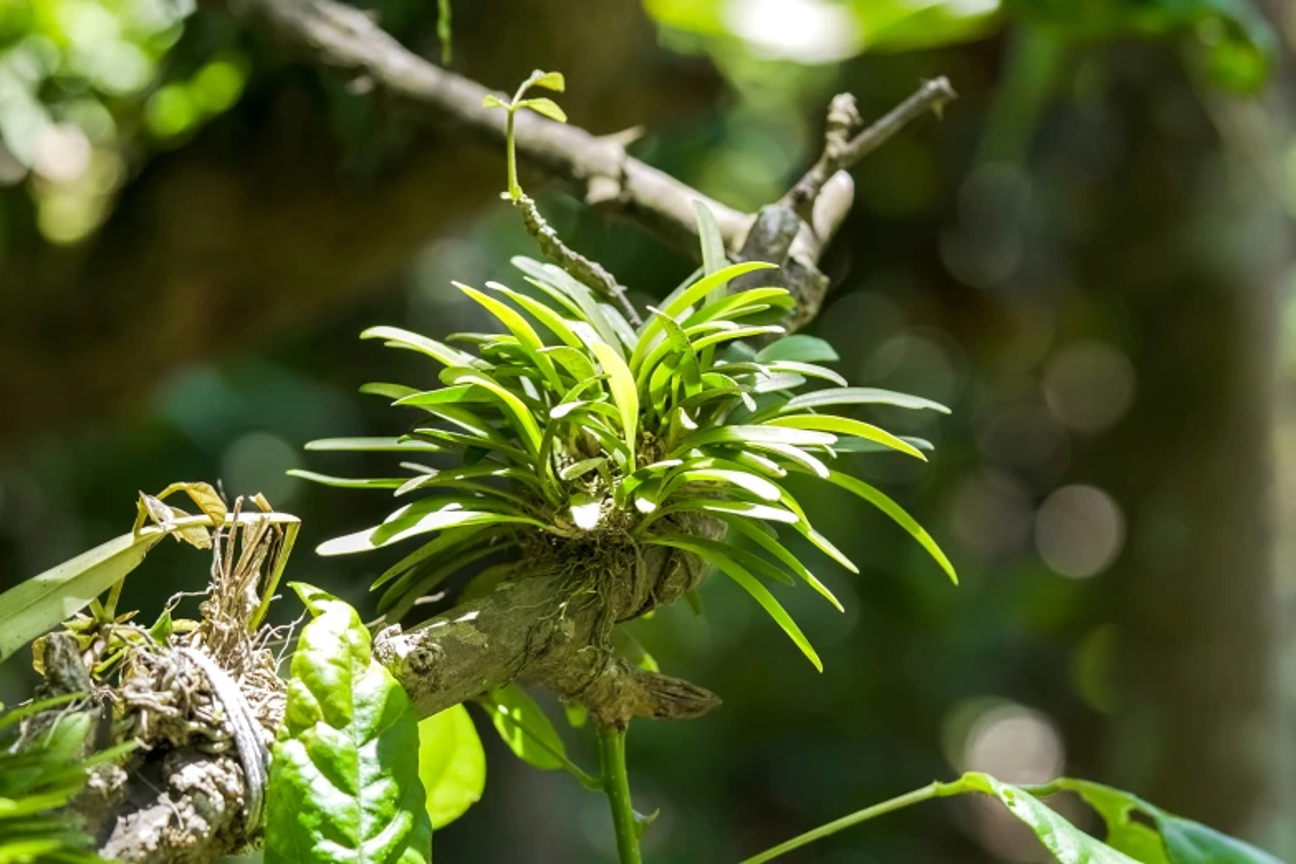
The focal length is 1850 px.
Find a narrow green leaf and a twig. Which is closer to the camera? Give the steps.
Narrow green leaf: pixel (416, 530), depth ≈ 50.9 cm
Twig: pixel (863, 141), depth ≈ 66.9 cm
Compare the depths: 50.9 < 66.9
Closer: narrow green leaf
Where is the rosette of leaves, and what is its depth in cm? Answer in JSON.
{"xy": [618, 436], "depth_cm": 53.6}
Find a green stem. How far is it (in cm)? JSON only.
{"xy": [848, 821], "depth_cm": 56.5}
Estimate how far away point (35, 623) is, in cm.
48.2
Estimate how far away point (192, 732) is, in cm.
47.4
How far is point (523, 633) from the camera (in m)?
0.53
